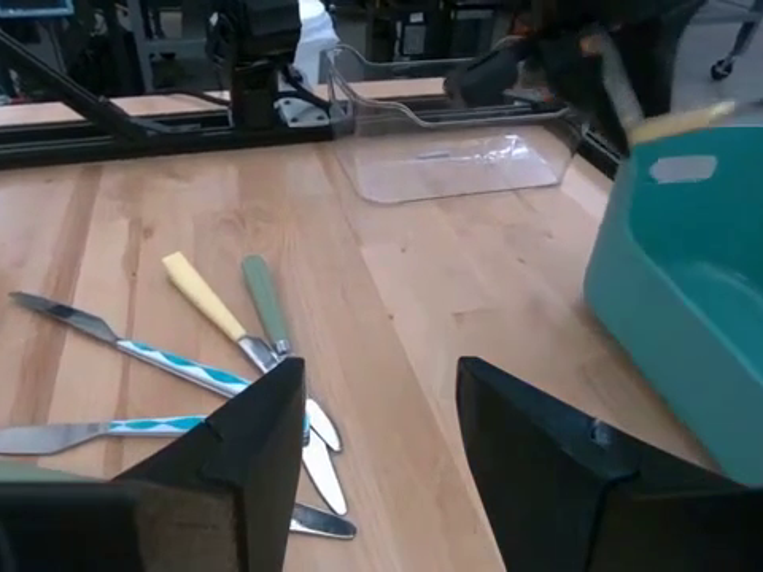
Tell me the gap between the fingertips and the yellow handle at column 185, row 275. Answer in m.
Answer:
The gap from the gripper tips to the yellow handle at column 185, row 275 is around 0.31 metres.
For the next grasp on the silver blade at column 318, row 466, shift left or shift right?
Answer:
The side of the gripper that the silver blade at column 318, row 466 is on is the left.
What's the range from the camera to the silver blade at column 318, row 466 in m?
Answer:
The range from the camera to the silver blade at column 318, row 466 is 0.28 metres.
How far does the hand have to reach forward to get level with the green-handled knife at column 255, row 267 in m?
Answer:
Depth-wise, along the approach, the green-handled knife at column 255, row 267 lies in front of the fingers by 0.29 metres.
Is the green-handled knife at column 255, row 267 to the gripper's left or to its right?
Answer:
Aligning the TCP with the green-handled knife at column 255, row 267 requires a shift to the left.
